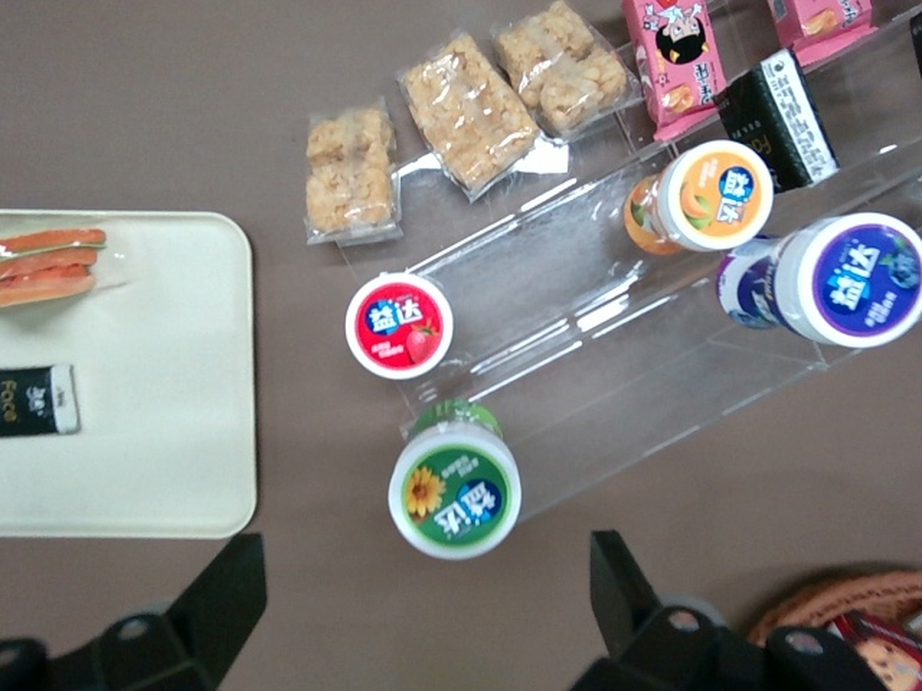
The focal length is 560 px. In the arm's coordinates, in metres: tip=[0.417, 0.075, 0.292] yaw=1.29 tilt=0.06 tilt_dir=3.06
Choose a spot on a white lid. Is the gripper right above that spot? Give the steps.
White lid: at (392, 353)
Where the gripper would land: (446, 465)
Offset right in the picture ≈ -0.031 m
Offset up in the picture ≈ 0.041 m
Picture right, in the arm's axes = (cos(yaw), sin(yaw)) = (cos(1.29), sin(1.29)) = (0.277, 0.961)
Picture up, in the arm's axes = (-sin(yaw), cos(yaw)) = (-0.961, 0.277)
Move = offset right × picture right + offset up × picture up = -0.031 × (0.277, 0.961) + 0.041 × (-0.961, 0.277) = (-0.048, -0.018) m
Target = tip + move = (0.417, 0.075) + (-0.048, -0.018) = (0.369, 0.057) m
Distance to move = √((-0.048)² + (-0.018)²) = 0.051 m
Lined up (within 0.02 m)? 0.051 ≥ 0.02, so no
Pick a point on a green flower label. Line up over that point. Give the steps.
Green flower label: at (455, 490)
Where the gripper would land: (446, 465)
Offset right in the picture ≈ 0.003 m
Offset up in the picture ≈ -0.011 m
Picture right, in the arm's axes = (cos(yaw), sin(yaw)) = (cos(1.29), sin(1.29)) = (0.277, 0.961)
Picture up, in the arm's axes = (-sin(yaw), cos(yaw)) = (-0.961, 0.277)
Move = offset right × picture right + offset up × picture up = 0.003 × (0.277, 0.961) + (-0.011) × (-0.961, 0.277) = (0.011, 0.000) m
Target = tip + move = (0.417, 0.075) + (0.011, 0.000) = (0.428, 0.075) m
Distance to move = √(0.011² + 0.000²) = 0.011 m
Already lined up (within 0.02 m)? 0.011 < 0.02, so yes
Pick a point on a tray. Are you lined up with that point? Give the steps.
Tray: at (159, 464)
Where the gripper would land: (446, 465)
Offset right in the picture ≈ -0.253 m
Offset up in the picture ≈ -0.061 m
Picture right, in the arm's axes = (cos(yaw), sin(yaw)) = (cos(1.29), sin(1.29)) = (0.277, 0.961)
Picture up, in the arm's axes = (-sin(yaw), cos(yaw)) = (-0.961, 0.277)
Move = offset right × picture right + offset up × picture up = -0.253 × (0.277, 0.961) + (-0.061) × (-0.961, 0.277) = (-0.011, -0.260) m
Target = tip + move = (0.417, 0.075) + (-0.011, -0.260) = (0.406, -0.185) m
Distance to move = √((-0.011)² + (-0.260)²) = 0.260 m
Lined up (within 0.02 m)? 0.260 ≥ 0.02, so no
